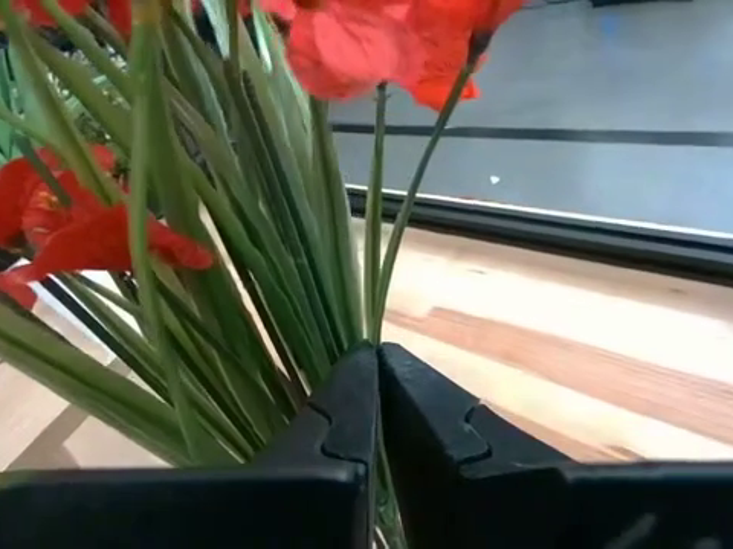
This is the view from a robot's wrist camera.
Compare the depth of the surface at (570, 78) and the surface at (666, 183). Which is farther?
The surface at (570, 78)
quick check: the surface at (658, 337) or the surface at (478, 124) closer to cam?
The surface at (658, 337)
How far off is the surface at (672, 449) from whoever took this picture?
Around 23.7 centimeters
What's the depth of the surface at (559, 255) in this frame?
Around 35.0 centimeters
